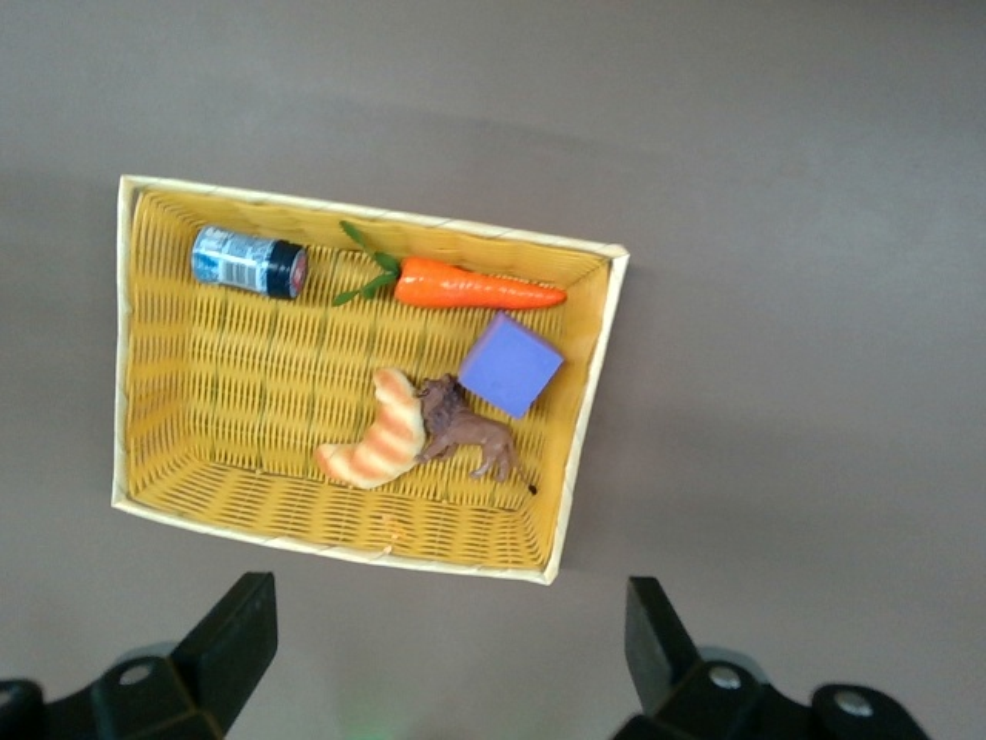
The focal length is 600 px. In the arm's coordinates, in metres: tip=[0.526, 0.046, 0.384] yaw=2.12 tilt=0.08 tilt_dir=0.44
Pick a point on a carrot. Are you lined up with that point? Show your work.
Carrot: pixel (429, 284)
Where the gripper would land: (482, 370)
Error right in the picture ≈ -0.044 m
Error up in the picture ≈ 0.068 m
Picture right, in the arm's axes = (cos(yaw), sin(yaw)) = (cos(2.12), sin(2.12)) = (-0.522, 0.853)
Picture up, in the arm's axes = (-sin(yaw), cos(yaw)) = (-0.853, -0.522)
Move = error right · picture right + error up · picture up = -0.044 · (-0.522, 0.853) + 0.068 · (-0.853, -0.522) = (-0.035, -0.073) m
New position = tip + move = (0.526, 0.046) + (-0.035, -0.073) = (0.491, -0.027) m
Length of the move = √((-0.035)² + (-0.073)²) = 0.081 m
Lined up (within 0.02 m)? 0.081 ≥ 0.02, so no
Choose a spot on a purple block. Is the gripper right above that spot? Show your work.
Purple block: pixel (512, 363)
Where the gripper would land: (482, 370)
Error right in the picture ≈ 0.023 m
Error up in the picture ≈ 0.006 m
Picture right, in the arm's axes = (cos(yaw), sin(yaw)) = (cos(2.12), sin(2.12)) = (-0.522, 0.853)
Picture up, in the arm's axes = (-sin(yaw), cos(yaw)) = (-0.853, -0.522)
Move = error right · picture right + error up · picture up = 0.023 · (-0.522, 0.853) + 0.006 · (-0.853, -0.522) = (-0.017, 0.016) m
New position = tip + move = (0.526, 0.046) + (-0.017, 0.016) = (0.509, 0.062) m
Length of the move = √((-0.017)² + 0.016²) = 0.023 m
Lined up (within 0.02 m)? 0.023 ≥ 0.02, so no
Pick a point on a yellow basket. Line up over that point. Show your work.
Yellow basket: pixel (238, 381)
Where the gripper would land: (482, 370)
Error right in the picture ≈ -0.226 m
Error up in the picture ≈ -0.019 m
Picture right, in the arm's axes = (cos(yaw), sin(yaw)) = (cos(2.12), sin(2.12)) = (-0.522, 0.853)
Picture up, in the arm's axes = (-sin(yaw), cos(yaw)) = (-0.853, -0.522)
Move = error right · picture right + error up · picture up = -0.226 · (-0.522, 0.853) + (-0.019) · (-0.853, -0.522) = (0.134, -0.183) m
New position = tip + move = (0.526, 0.046) + (0.134, -0.183) = (0.660, -0.137) m
Length of the move = √(0.134² + (-0.183)²) = 0.227 m
Lined up to begin with (within 0.02 m)? 0.227 ≥ 0.02, so no
